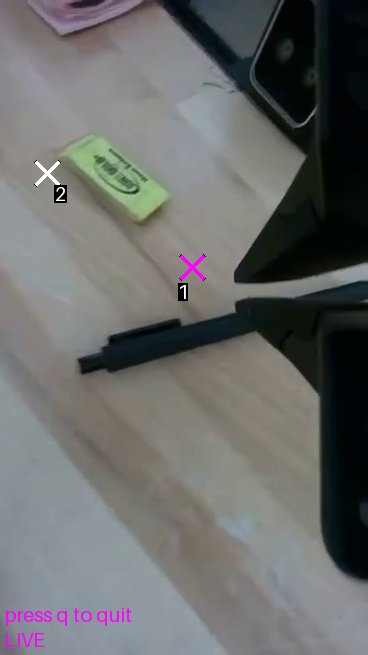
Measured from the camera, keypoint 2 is 5.7 inches away.
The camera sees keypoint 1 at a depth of 5.7 inches.
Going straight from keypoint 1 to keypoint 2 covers 3.0 inches.
